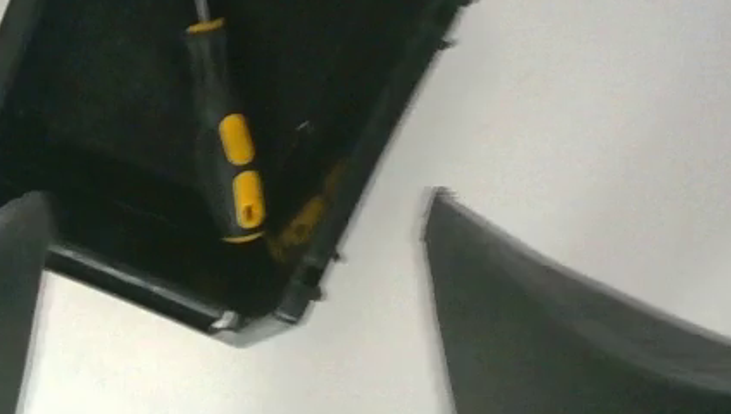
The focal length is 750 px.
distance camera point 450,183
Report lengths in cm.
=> 32.1 cm.
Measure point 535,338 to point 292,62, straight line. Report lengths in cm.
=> 20.5 cm.
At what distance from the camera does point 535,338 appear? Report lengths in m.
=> 0.099 m.
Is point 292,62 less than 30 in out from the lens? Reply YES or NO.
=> YES.
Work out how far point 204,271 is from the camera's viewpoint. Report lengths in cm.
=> 27.6 cm.
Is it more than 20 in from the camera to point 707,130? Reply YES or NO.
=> NO.
